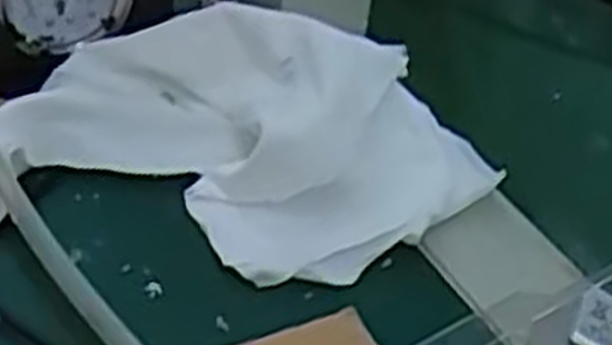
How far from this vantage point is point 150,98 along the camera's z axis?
1.213 feet

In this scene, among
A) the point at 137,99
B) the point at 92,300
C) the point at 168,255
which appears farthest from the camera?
the point at 137,99

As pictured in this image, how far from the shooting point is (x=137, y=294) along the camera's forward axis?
12.28 inches

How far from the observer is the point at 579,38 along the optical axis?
656mm

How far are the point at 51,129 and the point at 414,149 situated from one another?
114 millimetres

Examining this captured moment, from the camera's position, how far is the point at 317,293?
31.7 centimetres

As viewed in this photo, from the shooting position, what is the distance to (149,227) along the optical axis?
0.332 m

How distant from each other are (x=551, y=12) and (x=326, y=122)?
1.139 ft

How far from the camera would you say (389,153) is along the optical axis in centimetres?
35.1

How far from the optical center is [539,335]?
0.293 m

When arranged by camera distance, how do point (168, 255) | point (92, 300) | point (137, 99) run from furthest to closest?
point (137, 99), point (168, 255), point (92, 300)

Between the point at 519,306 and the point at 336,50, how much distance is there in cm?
10.3

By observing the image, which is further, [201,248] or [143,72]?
[143,72]

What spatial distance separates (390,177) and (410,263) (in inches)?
1.20

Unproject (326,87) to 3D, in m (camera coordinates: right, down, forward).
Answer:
(0.006, -0.026, 0.342)

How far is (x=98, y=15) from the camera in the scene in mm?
390

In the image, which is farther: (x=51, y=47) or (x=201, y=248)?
(x=51, y=47)

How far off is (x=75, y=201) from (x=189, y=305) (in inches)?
2.17

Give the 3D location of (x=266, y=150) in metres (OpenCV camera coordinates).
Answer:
(-0.012, -0.006, 0.330)

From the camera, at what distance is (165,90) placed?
1.236ft

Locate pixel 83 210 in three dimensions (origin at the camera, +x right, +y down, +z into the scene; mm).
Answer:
(-67, 12, 336)

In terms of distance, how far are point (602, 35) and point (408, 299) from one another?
37.5 centimetres

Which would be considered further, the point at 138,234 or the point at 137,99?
the point at 137,99
